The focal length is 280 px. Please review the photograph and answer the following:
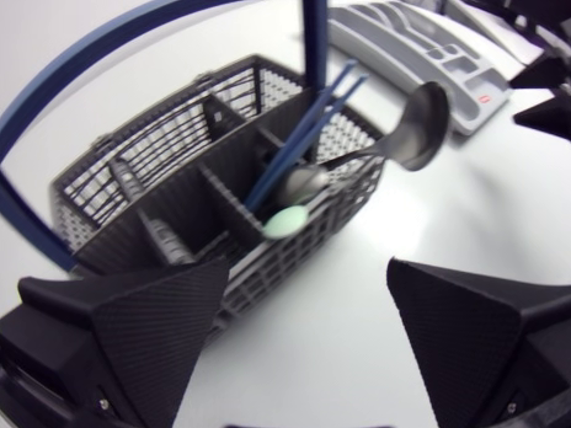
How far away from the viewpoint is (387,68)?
1.213ft

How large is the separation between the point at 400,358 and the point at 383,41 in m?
0.496

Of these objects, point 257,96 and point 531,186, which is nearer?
point 257,96

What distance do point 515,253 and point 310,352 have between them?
26.9 cm

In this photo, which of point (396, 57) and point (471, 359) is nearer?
point (471, 359)

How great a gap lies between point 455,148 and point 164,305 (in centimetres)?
39.6

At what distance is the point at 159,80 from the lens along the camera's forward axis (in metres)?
0.394

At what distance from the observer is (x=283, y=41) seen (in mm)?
450

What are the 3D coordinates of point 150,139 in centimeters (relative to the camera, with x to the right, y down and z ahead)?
(-11.7, -6.2, 21.4)

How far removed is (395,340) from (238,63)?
0.287m

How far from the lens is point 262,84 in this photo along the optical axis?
248 mm

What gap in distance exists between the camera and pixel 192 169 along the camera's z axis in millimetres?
170

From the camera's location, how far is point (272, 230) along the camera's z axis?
0.133 m

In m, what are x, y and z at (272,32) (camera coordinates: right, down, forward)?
(-0.032, -0.357, 0.469)

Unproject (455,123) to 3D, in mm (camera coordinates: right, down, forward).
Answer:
(233, -122, 316)

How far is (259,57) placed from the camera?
0.223 metres

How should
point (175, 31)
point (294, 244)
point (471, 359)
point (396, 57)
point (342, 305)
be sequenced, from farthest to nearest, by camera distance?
point (175, 31) → point (396, 57) → point (342, 305) → point (294, 244) → point (471, 359)

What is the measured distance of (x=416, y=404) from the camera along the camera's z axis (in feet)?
0.624

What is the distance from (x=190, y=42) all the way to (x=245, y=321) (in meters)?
0.511

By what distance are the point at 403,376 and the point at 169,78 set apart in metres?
0.514

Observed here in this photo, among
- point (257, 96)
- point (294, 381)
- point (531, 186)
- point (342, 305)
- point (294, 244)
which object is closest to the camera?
point (294, 244)

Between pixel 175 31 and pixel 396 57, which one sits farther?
pixel 175 31

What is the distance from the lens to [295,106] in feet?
0.658
